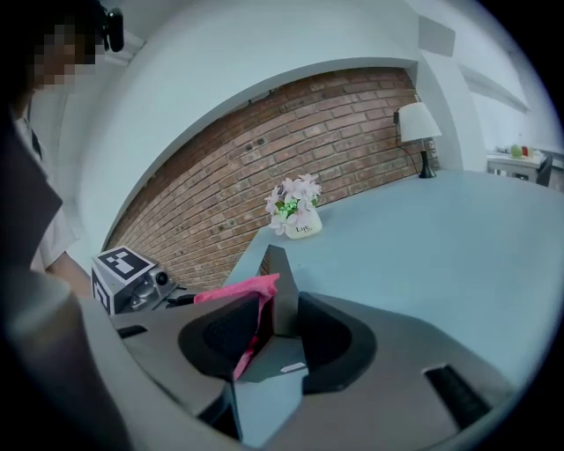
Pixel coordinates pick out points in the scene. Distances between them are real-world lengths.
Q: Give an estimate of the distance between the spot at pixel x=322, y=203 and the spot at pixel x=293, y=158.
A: 27.3 centimetres.
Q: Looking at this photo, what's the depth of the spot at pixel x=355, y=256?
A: 25.5 centimetres.
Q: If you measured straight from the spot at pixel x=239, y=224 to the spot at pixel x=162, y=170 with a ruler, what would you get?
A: 70.2 centimetres.
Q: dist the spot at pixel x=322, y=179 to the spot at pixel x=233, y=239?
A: 63.8 centimetres.
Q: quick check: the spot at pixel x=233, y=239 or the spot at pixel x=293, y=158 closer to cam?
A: The spot at pixel x=293, y=158.
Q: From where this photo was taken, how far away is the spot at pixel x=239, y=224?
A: 78.1 centimetres.
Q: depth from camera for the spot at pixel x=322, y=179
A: 64.3 centimetres.
